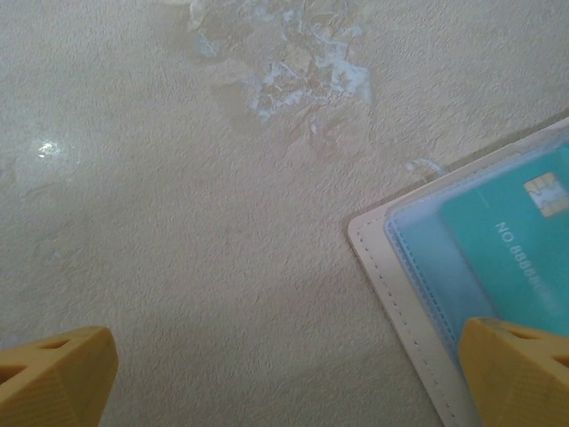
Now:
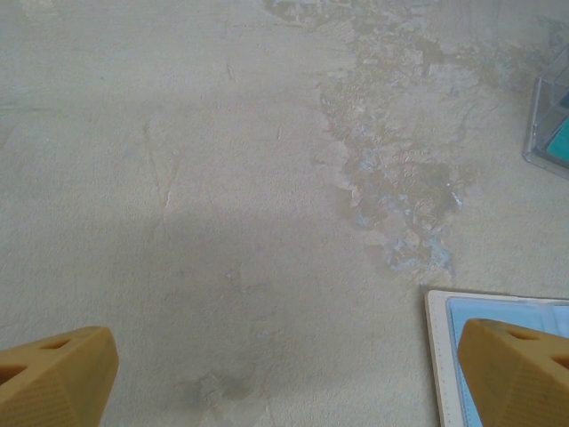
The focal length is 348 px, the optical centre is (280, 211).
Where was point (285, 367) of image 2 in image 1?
[89, 303]
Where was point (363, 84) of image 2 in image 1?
out of view
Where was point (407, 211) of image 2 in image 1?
[288, 14]
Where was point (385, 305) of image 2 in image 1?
[249, 178]
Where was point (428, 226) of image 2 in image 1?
[327, 31]
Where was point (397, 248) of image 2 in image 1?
[270, 80]
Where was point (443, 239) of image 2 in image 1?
[353, 48]
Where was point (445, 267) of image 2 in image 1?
[358, 93]
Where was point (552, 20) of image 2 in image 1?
out of view
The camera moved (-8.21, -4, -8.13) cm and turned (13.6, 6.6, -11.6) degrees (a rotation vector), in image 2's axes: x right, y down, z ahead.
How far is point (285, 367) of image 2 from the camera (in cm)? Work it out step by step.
In image 1: (89, 303)
Lens distortion: small
Corrected for the turn = (89, 303) rotated by (-13.6, -6.6, 11.6) degrees = (-14, 357)
Shift in x = -14 - 285 = -299 px
Pixels from centre = -14 - 280 = -294 px
Depth = (focal length * move right - pixels from centre * move ahead) / shift = (348 * (-8.21) - (-294) * (-8.13)) / (-299) = (-2857.08 - 2390.22) / (-299) = -5247.3 / (-299) = 17.5 cm
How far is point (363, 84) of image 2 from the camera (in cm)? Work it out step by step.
In image 1: out of view, so can't triangulate
Estimated depth ≈ 26.3 cm
